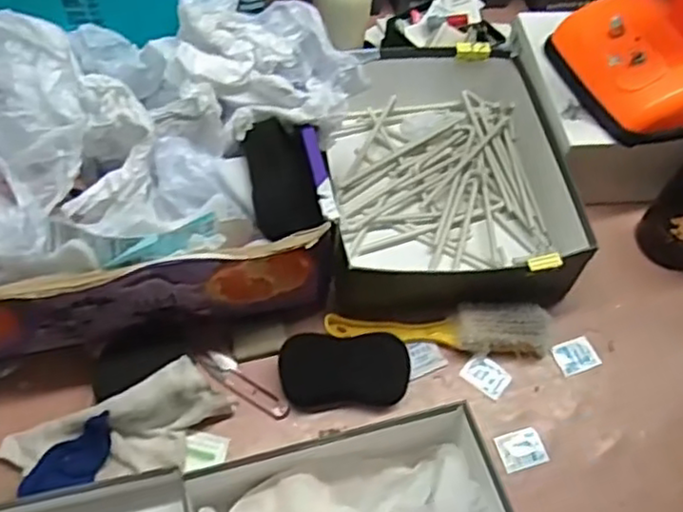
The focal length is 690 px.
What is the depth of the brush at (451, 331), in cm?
70.8
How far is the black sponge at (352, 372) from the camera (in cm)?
68.0
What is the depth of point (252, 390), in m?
0.677
